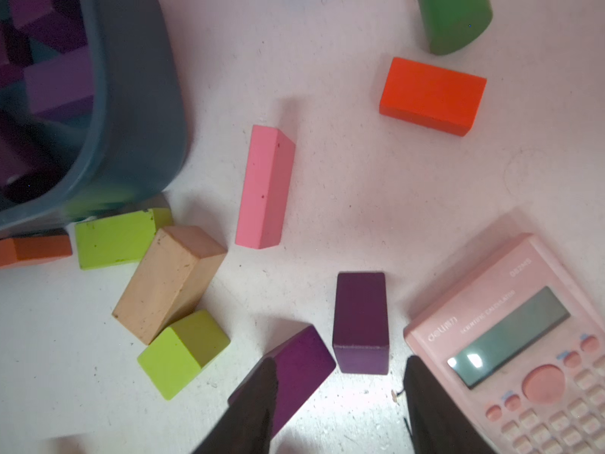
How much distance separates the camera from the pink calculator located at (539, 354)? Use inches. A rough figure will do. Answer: 5 in
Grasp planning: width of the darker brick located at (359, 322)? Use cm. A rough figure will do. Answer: 3 cm
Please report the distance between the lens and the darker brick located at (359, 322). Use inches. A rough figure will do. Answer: 5 in
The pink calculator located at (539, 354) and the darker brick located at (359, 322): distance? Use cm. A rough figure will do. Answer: 9 cm
